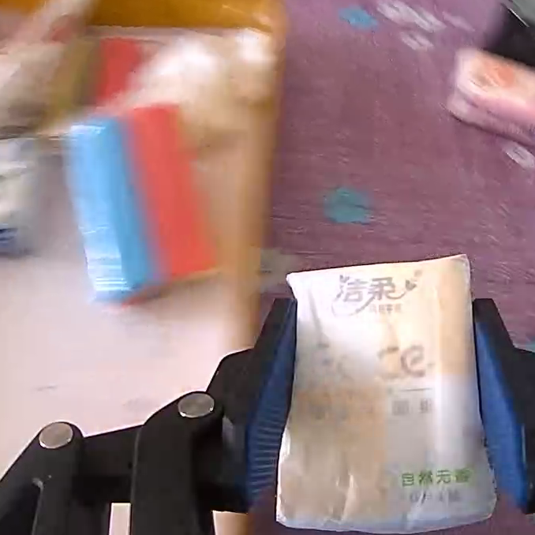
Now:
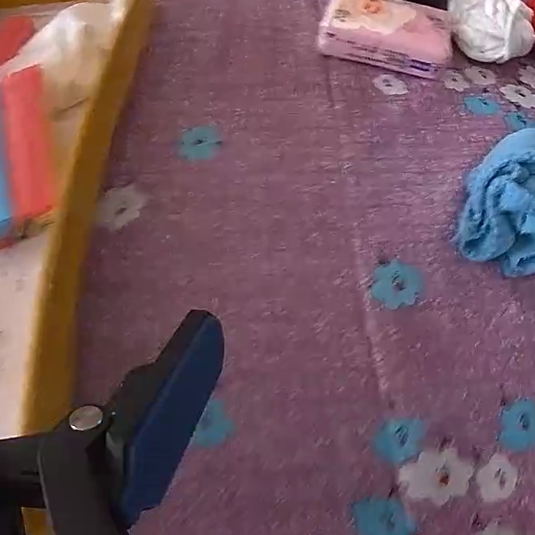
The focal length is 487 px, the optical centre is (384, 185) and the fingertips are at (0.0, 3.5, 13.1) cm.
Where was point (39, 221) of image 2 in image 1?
[186, 279]
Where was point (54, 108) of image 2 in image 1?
[193, 151]
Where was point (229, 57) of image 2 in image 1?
[359, 112]
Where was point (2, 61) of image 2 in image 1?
[118, 88]
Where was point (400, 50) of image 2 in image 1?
[532, 122]
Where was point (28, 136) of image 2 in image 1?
[171, 181]
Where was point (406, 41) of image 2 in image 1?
out of view
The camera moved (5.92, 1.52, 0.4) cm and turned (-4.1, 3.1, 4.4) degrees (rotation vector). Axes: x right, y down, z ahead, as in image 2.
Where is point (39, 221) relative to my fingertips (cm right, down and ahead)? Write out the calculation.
Match in image 1: (186, 279)
Lens distortion: too large to triangulate
Depth by eye: about 16.3 cm
Right of the camera: about -14.2 cm
Down from the camera: about 1.5 cm
From the fingertips = (right, down, depth) - fingertips = (-14.2, 1.5, 16.3) - (0.0, 3.5, 13.1) = (-14.2, -2.0, 3.2) cm
If I closed now, would that point be between the fingertips? no
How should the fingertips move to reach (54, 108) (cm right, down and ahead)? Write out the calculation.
Match in image 1: (193, 151)
Lens distortion: too large to triangulate
Depth by eye: about 20.3 cm
Right of the camera: about -16.7 cm
Down from the camera: about -3.9 cm
From the fingertips = (right, down, depth) - fingertips = (-16.7, -3.9, 20.3) - (0.0, 3.5, 13.1) = (-16.7, -7.4, 7.2) cm
If I closed now, would that point be between the fingertips? no
